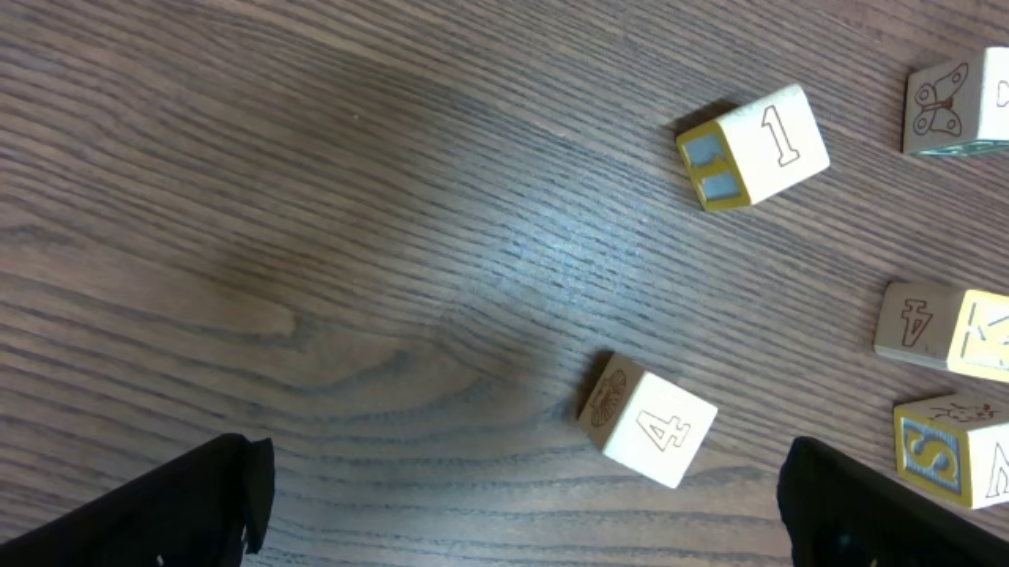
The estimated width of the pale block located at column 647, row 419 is four centimetres.
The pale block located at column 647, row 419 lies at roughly sixteen centimetres from the camera.
